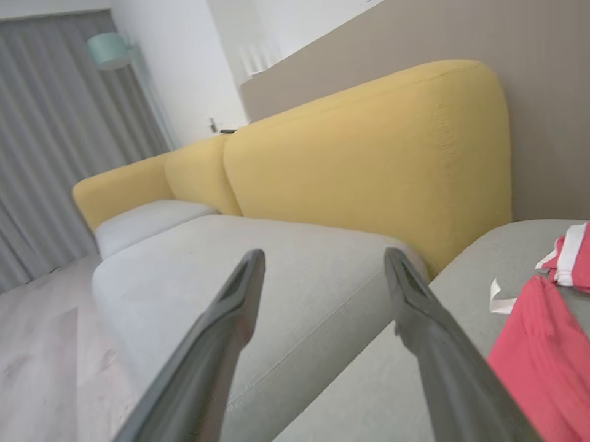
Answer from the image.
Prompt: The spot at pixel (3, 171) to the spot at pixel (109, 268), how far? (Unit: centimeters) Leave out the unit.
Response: 237.8

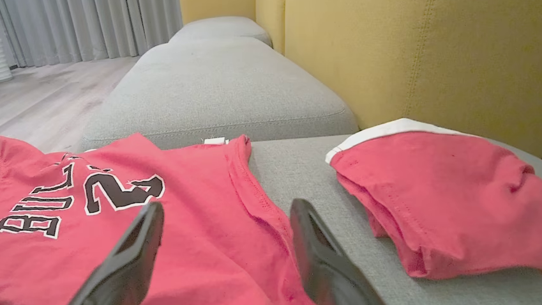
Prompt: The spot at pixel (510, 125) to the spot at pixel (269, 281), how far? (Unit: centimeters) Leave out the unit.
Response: 57.2

